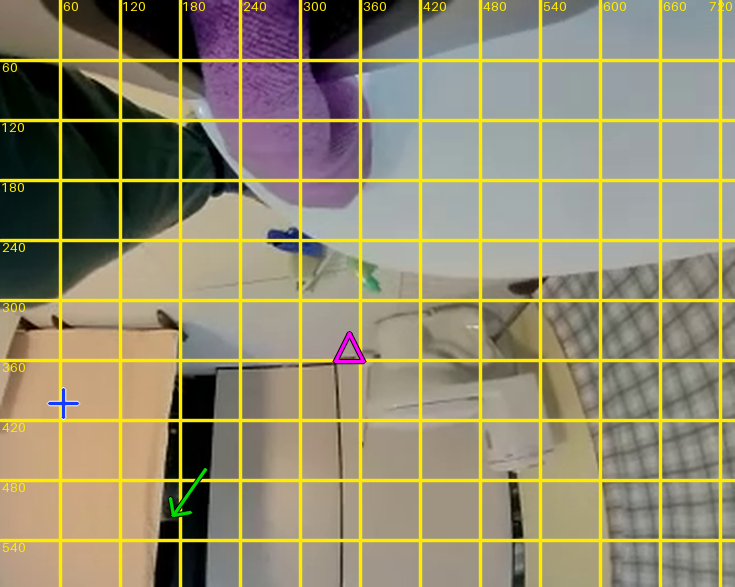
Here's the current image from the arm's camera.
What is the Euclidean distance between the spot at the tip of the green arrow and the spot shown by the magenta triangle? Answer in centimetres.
150.8 cm
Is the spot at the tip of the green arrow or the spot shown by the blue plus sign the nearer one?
the spot shown by the blue plus sign
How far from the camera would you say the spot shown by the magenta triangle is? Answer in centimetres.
169.9 cm
